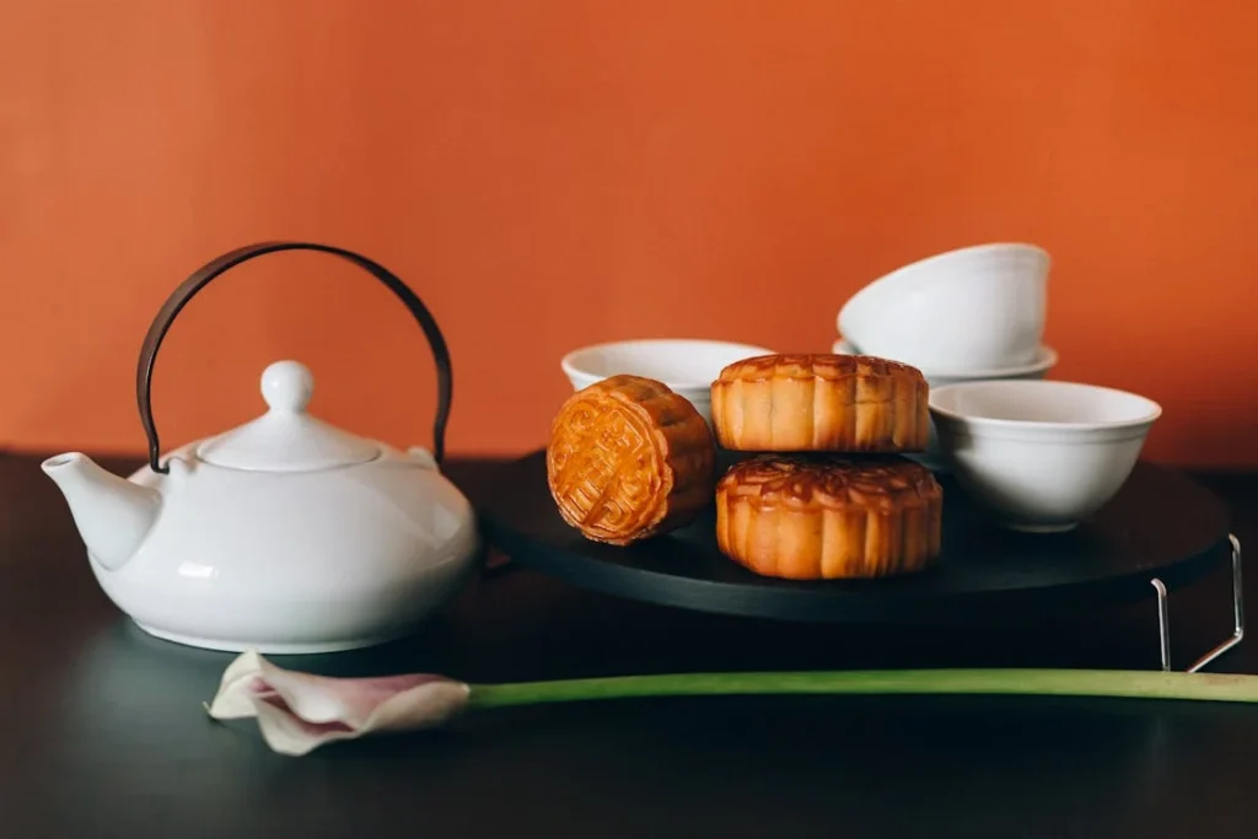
### To grasp the white ceramic bowl seen at <1042, 446>, what opening width is needed?
A: 75mm B: 271mm C: 143mm D: 515mm
A

### Hey, how wide's the white ceramic teapot?
A: 601mm B: 153mm C: 77mm D: 303mm
B

### How far does the black round serving tray seen at <949, 586> extend at its longest?
A: 263mm B: 121mm
A

### What distance is the white ceramic teapot from the camera at?
A: 1260mm B: 317mm C: 502mm D: 795mm
D

